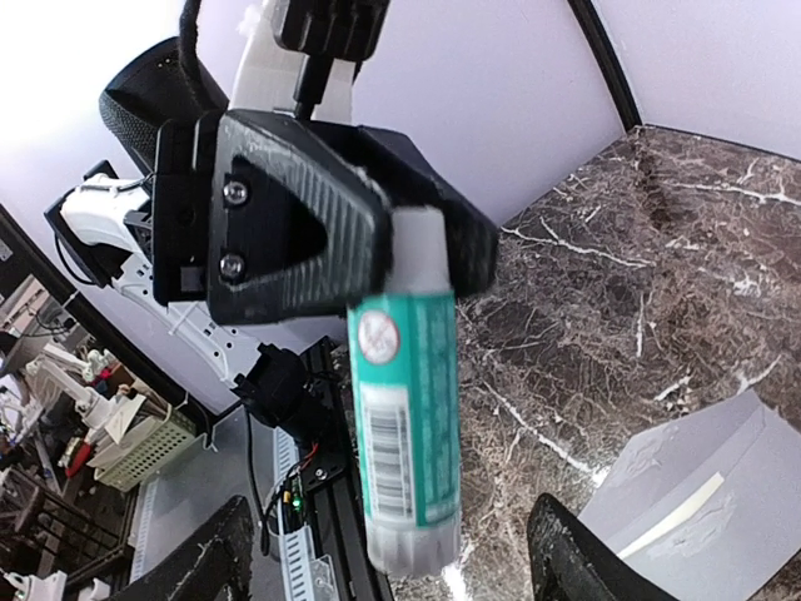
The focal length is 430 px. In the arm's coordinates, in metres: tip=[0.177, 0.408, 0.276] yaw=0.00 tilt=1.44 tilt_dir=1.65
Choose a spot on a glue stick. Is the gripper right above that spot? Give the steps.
Glue stick: at (402, 331)
Going straight down, the gripper lands at: (390, 519)
Gap right in the picture ≈ 0.028 m
Gap up in the picture ≈ 0.011 m
Picture right, in the arm's axes = (cos(yaw), sin(yaw)) = (cos(0.00), sin(0.00)) = (1.000, 0.000)
Picture up, in the arm's axes = (-sin(yaw), cos(yaw)) = (0.000, 1.000)
Move = gap right × picture right + gap up × picture up = 0.028 × (1.000, 0.000) + 0.011 × (0.000, 1.000) = (0.028, 0.011) m
Target = tip + move = (0.177, 0.408) + (0.028, 0.011) = (0.205, 0.419) m
Distance to move = √(0.028² + 0.011²) = 0.030 m
Lined up (within 0.02 m)? 0.030 ≥ 0.02, so no
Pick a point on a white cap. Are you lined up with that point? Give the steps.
White cap: at (418, 272)
Going straight down, the gripper lands at: (390, 519)
Gap right in the picture ≈ 0.035 m
Gap up in the picture ≈ 0.017 m
Picture right, in the arm's axes = (cos(yaw), sin(yaw)) = (cos(0.00), sin(0.00)) = (1.000, 0.000)
Picture up, in the arm's axes = (-sin(yaw), cos(yaw)) = (0.000, 1.000)
Move = gap right × picture right + gap up × picture up = 0.035 × (1.000, 0.000) + 0.017 × (0.000, 1.000) = (0.035, 0.017) m
Target = tip + move = (0.177, 0.408) + (0.035, 0.017) = (0.212, 0.425) m
Distance to move = √(0.035² + 0.017²) = 0.039 m
Lined up (within 0.02 m)? 0.039 ≥ 0.02, so no
